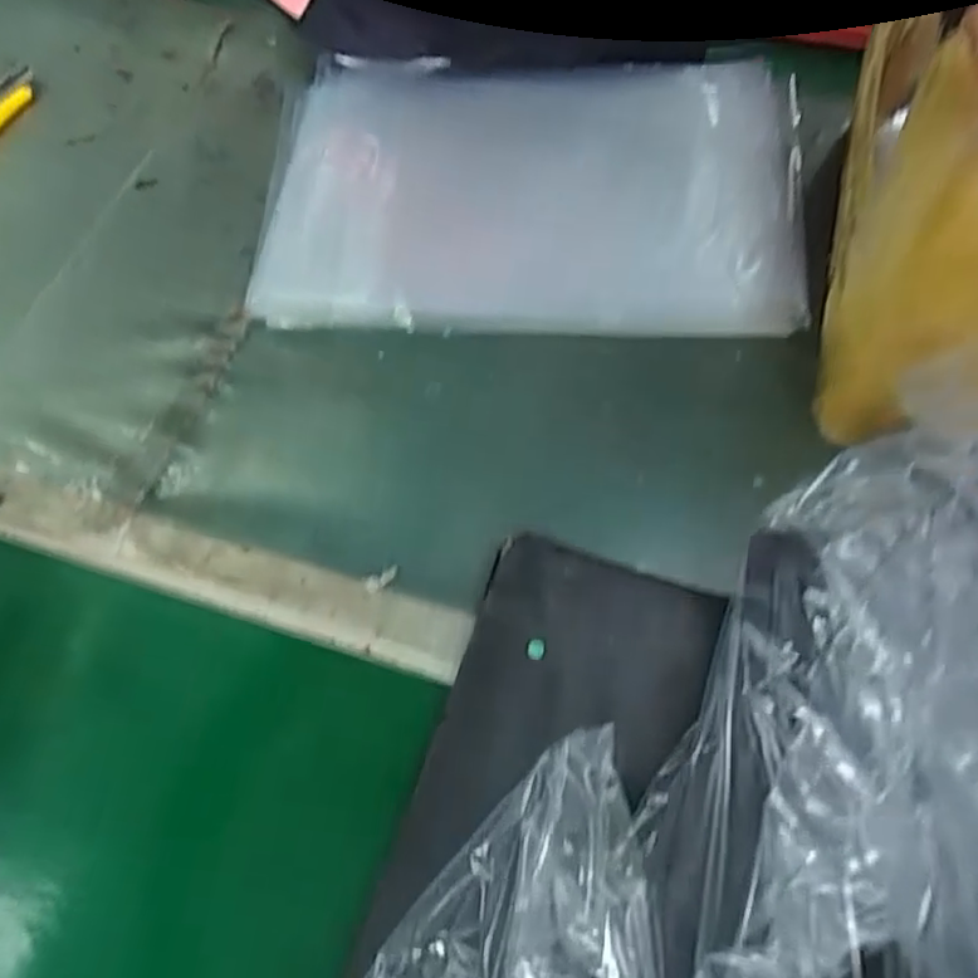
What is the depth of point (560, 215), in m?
0.585
